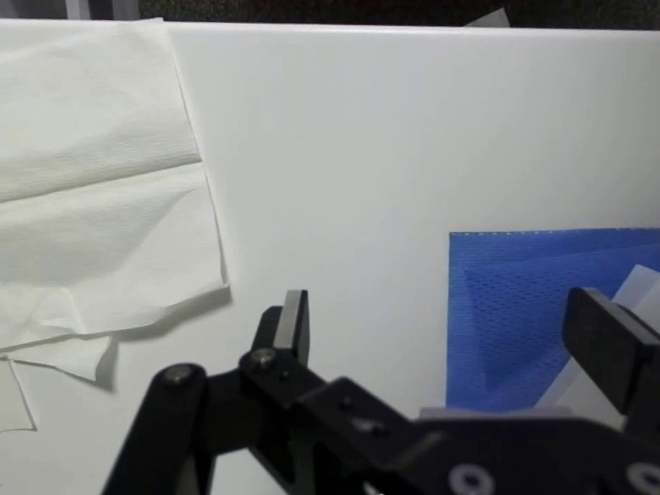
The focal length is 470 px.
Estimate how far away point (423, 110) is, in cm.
23.2
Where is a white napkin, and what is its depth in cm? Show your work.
Position in the image: (64, 241)
Opposite edges: (22, 50), (70, 334)
Size in the image = √((70 − 22)² + (334 − 50)²) = 288 px
True size ≈ 15.7 cm
Distance from the camera = focal length × true size / size in the image = 470 × 15.7 / 288 = 25.6 cm
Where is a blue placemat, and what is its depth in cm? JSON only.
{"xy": [514, 269], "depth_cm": 24.5}
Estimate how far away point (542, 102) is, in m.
0.227
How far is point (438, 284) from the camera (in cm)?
25.5
